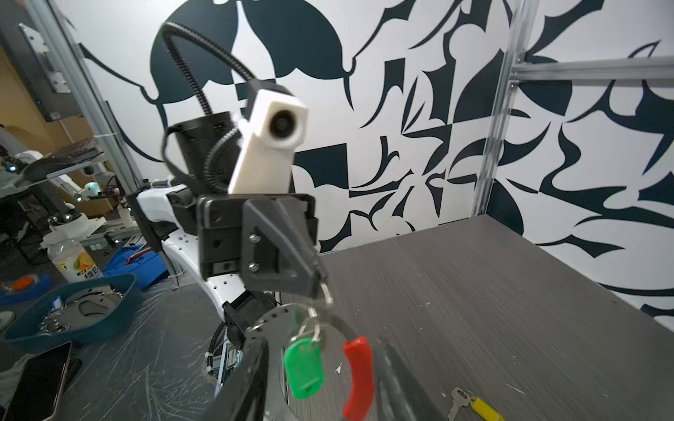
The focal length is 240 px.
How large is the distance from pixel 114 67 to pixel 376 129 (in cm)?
61.6

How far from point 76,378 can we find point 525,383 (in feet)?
2.808

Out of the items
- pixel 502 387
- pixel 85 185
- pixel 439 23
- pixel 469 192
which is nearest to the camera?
pixel 502 387

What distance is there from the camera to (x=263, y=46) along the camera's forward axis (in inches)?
20.84

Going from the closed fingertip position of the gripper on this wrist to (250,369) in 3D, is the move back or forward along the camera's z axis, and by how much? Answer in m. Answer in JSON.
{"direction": "back", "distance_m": 0.019}

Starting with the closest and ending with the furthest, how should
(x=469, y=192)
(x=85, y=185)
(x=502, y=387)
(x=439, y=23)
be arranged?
(x=502, y=387), (x=439, y=23), (x=469, y=192), (x=85, y=185)

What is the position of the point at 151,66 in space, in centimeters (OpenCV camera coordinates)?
(-36.2, -29.5, 50.4)

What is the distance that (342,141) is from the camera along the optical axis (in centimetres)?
66.3

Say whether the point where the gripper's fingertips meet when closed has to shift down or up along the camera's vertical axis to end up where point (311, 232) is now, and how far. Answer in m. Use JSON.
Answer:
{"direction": "up", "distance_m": 0.033}

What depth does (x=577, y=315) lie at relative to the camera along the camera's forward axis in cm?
47.9

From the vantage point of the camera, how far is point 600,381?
0.385 metres

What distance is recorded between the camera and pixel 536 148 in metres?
0.639

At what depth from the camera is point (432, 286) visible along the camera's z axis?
57.8 cm

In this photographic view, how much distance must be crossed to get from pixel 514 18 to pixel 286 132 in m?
0.792

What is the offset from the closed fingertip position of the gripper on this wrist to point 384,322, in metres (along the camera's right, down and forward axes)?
(0.139, 0.173, 0.421)

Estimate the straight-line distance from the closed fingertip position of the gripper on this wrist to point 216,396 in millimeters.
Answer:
40

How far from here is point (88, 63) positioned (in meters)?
0.483

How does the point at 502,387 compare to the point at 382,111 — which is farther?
the point at 382,111

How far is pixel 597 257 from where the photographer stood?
1.804 ft

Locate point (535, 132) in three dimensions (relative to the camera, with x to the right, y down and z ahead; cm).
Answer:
(57.6, -20.4, 63.4)

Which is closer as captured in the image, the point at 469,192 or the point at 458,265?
the point at 458,265

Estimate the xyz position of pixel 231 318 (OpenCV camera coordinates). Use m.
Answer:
(-0.150, 0.164, 0.393)

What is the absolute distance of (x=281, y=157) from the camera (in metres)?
0.194

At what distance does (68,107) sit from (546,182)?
3.833 feet

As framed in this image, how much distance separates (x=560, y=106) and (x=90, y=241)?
1.593 meters

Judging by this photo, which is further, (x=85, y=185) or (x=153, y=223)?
(x=85, y=185)

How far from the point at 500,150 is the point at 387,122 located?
392mm
